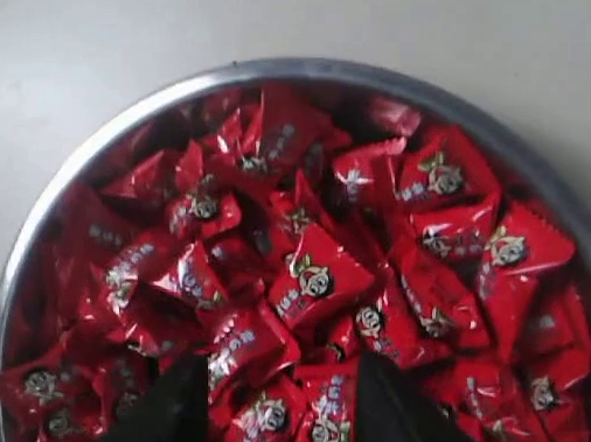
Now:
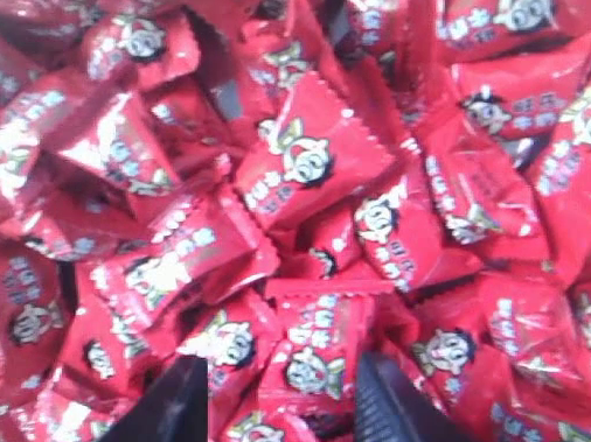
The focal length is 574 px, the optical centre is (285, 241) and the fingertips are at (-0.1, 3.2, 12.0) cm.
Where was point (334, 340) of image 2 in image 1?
[342, 408]
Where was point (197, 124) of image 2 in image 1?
[242, 259]
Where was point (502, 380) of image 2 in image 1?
[477, 440]
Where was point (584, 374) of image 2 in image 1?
[532, 432]
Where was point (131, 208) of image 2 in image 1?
[198, 319]
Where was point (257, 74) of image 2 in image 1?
[280, 225]
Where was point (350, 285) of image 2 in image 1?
[352, 367]
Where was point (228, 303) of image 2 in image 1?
[268, 385]
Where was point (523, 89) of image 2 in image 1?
[456, 229]
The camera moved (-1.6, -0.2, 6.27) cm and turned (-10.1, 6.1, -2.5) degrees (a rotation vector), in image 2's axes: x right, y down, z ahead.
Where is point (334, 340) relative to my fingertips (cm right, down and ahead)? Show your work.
Match in image 1: (342, 408)
Lens distortion: small
With the camera's turn undone = (342, 408) rotated by (10.1, -6.1, 2.5) degrees = (275, 303)
Shift in x = 275 - 334 = -59 px
Pixels from centre = 275 - 285 = -10 px
Depth = (focal length * move right - pixels from centre * move ahead) / shift = (574 * (-1.6) - (-10) * 6.27) / (-59) = (-918.4 - (-62.7)) / (-59) = -855.7 / (-59) = 14.5 cm
Right of the camera = (x - centre x) * depth / focal length = (334 - 285) * 14.5 / 574 = 1.2 cm
Down from the camera = (y - centre y) * depth / focal length = (340 - 241) * 14.5 / 574 = 2.5 cm
From the fingertips = (right, down, depth) - fingertips = (1.2, 2.5, 14.5) - (-0.1, 3.2, 12.0) = (1.3, -0.7, 2.5) cm
Between the fingers? no
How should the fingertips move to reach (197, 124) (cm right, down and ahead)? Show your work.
Match in image 1: (242, 259)
Lens distortion: small
With the camera's turn undone = (242, 259) rotated by (10.1, -6.1, 2.5) degrees = (180, 153)
Shift in y = 153 - 124 = 29 px
Pixels from centre = 153 - 241 = -88 px
Depth = (focal length * move down - pixels from centre * move ahead) / shift = (574 * (-0.2) - (-88) * 6.27) / 29 = (-114.8 - (-551.76)) / 29 = 436.96 / 29 = 15.1 cm
Right of the camera = (x - centre x) * depth / focal length = (197 - 285) * 15.1 / 574 = -2.3 cm
Down from the camera = (y - centre y) * depth / focal length = (124 - 241) * 15.1 / 574 = -3.1 cm
From the fingertips = (right, down, depth) - fingertips = (-2.3, -3.1, 15.1) - (-0.1, 3.2, 12.0) = (-2.2, -6.3, 3.1) cm
Between the fingers? no
